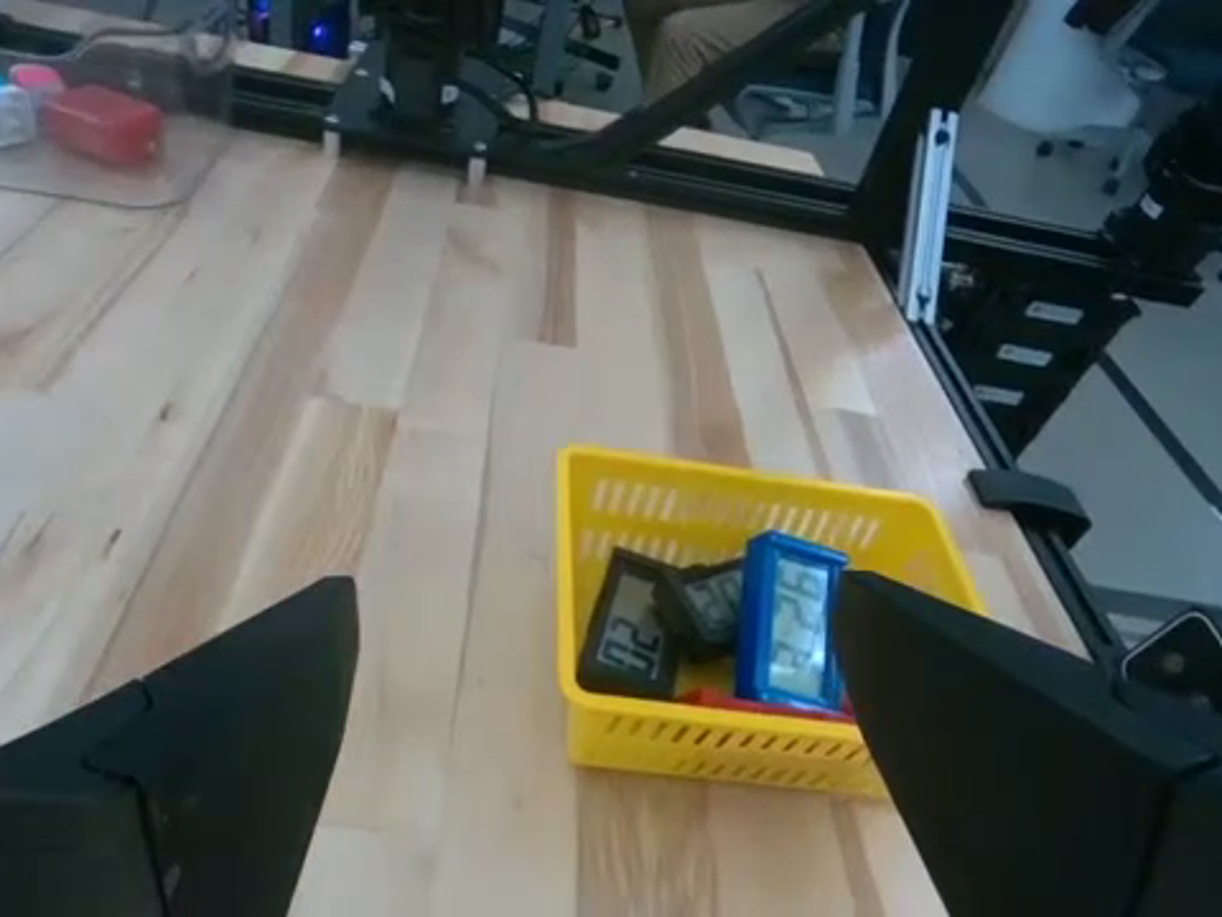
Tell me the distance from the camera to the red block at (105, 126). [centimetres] 47.2 centimetres.
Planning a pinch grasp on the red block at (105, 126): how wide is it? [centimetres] 4.2 centimetres.
